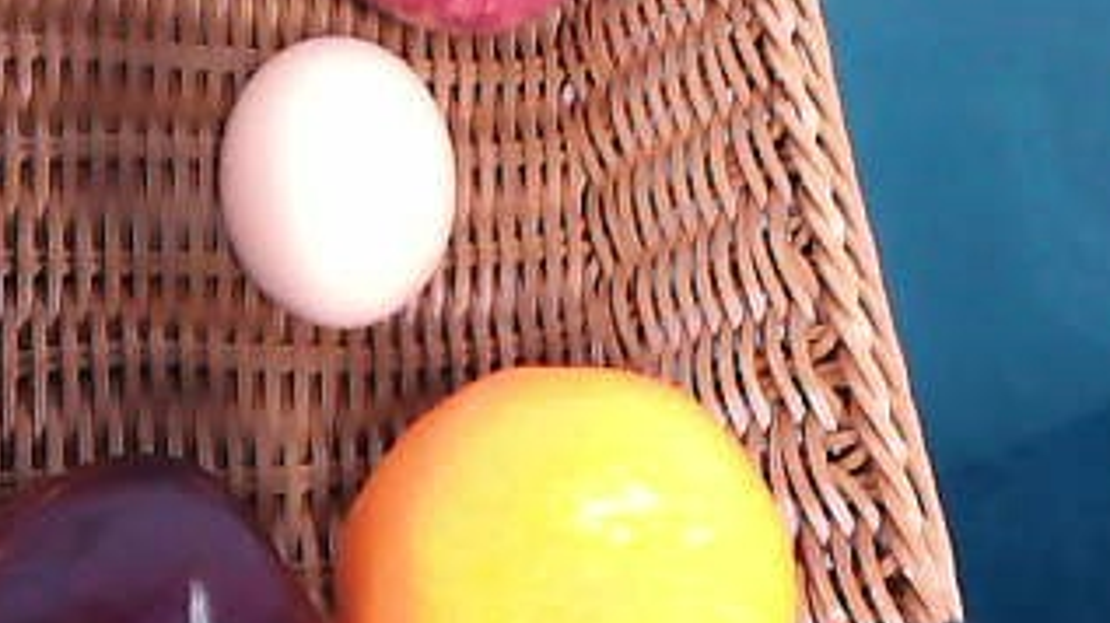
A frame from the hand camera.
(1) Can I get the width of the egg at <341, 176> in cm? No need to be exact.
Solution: It measures about 4 cm.
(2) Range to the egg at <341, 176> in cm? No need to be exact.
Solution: I'd estimate 28 cm.
